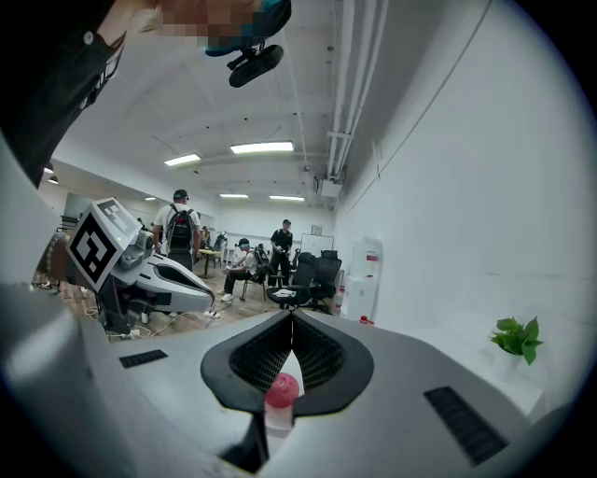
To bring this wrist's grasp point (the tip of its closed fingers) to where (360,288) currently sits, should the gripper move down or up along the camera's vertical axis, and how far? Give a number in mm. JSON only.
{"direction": "down", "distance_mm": 482}

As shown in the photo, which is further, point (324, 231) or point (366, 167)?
point (324, 231)

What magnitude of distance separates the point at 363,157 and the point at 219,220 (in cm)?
513.9

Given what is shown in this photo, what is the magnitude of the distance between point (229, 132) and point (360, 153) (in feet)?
9.40

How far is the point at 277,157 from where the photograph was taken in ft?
10.60

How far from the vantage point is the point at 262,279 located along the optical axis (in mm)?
2730

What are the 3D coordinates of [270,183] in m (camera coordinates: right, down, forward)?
(-0.973, -1.958, 4.731)

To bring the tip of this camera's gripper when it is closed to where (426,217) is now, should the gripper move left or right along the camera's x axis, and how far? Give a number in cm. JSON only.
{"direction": "right", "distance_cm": 87.2}

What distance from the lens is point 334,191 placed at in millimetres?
3552

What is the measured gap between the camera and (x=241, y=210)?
16.316ft

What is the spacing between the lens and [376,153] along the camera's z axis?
1596mm

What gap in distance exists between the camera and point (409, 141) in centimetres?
88.1

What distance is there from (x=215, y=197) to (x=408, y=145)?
6.18 m

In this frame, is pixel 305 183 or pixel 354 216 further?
pixel 305 183

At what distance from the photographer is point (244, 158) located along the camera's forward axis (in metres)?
3.35

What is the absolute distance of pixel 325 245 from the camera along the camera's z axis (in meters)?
4.51

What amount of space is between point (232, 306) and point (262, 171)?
3649mm

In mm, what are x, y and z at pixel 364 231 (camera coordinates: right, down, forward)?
(999, -102, 1987)

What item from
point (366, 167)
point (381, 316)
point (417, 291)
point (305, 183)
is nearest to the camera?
point (417, 291)

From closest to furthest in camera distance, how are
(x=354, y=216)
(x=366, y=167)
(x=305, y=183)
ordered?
1. (x=366, y=167)
2. (x=354, y=216)
3. (x=305, y=183)

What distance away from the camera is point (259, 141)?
2858 mm

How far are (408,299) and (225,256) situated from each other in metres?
5.51

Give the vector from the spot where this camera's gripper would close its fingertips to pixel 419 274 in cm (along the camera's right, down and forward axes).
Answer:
(82.4, 18.4, 64.9)

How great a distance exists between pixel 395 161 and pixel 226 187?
5473mm

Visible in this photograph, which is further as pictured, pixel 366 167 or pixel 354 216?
pixel 354 216

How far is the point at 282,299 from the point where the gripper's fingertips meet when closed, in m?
1.84

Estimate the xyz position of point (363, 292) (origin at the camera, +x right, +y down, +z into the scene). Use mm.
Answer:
(702, 576, 1367)
